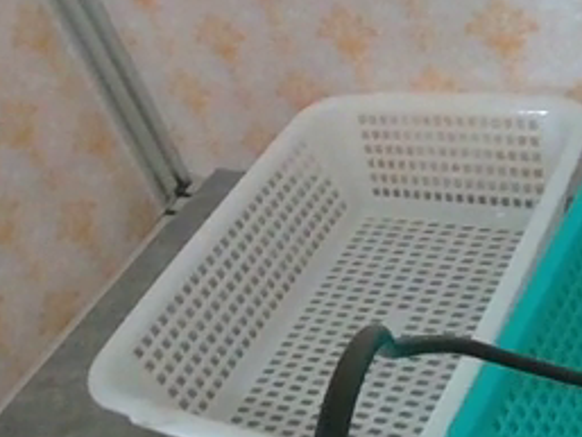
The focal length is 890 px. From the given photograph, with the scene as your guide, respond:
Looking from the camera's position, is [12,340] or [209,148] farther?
[209,148]

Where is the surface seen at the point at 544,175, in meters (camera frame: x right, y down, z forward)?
(0.201, -0.034, 0.692)

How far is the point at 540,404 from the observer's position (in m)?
0.513

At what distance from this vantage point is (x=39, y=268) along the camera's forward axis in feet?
2.943

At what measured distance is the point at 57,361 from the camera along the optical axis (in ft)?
2.652

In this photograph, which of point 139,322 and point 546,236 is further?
point 139,322

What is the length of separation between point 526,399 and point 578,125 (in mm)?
224

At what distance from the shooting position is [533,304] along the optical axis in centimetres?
51.5

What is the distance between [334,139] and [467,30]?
15.8 cm

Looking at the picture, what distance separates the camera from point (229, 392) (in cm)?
68.1

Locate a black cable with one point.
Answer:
(569, 379)

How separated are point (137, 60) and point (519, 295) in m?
0.537

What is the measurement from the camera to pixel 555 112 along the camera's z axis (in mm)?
656

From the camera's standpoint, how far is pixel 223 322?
68.9cm

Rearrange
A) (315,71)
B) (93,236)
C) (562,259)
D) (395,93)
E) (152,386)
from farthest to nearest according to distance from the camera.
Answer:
(93,236)
(315,71)
(395,93)
(152,386)
(562,259)

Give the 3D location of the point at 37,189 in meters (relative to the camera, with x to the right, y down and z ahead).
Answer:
(-0.250, -0.029, 0.886)

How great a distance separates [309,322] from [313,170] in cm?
13.5

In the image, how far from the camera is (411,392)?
2.055 feet
